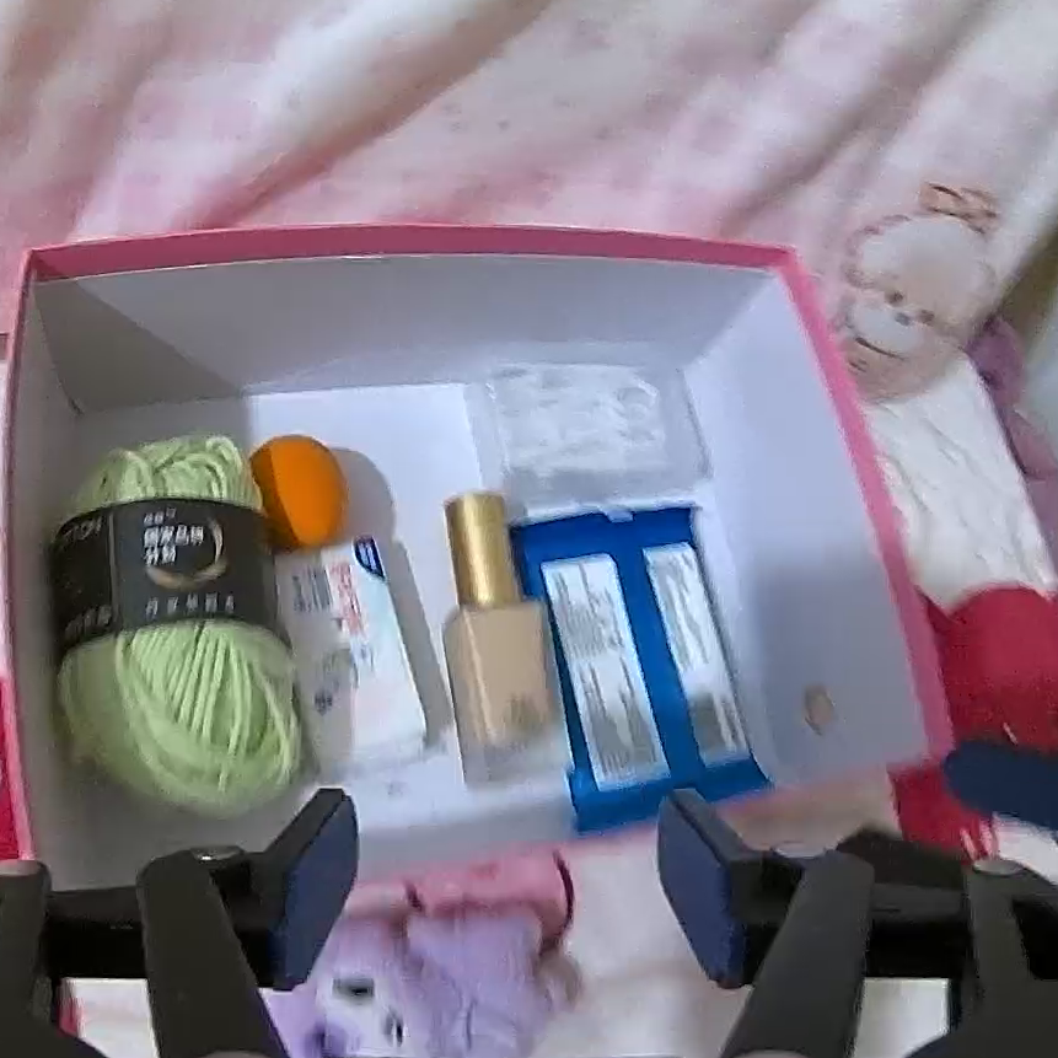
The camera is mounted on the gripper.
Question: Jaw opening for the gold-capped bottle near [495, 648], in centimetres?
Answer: Close to 3.9 centimetres.

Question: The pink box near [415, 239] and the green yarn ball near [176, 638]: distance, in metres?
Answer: My estimate is 0.152 metres.

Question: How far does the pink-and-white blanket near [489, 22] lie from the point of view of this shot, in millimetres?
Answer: It's about 267 millimetres away.

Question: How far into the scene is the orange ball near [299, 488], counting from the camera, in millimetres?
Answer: The orange ball near [299, 488] sits about 318 millimetres away.

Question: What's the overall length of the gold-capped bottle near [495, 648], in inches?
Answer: It's about 4.0 inches long.

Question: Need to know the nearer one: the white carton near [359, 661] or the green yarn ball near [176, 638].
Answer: The nearer one is the green yarn ball.

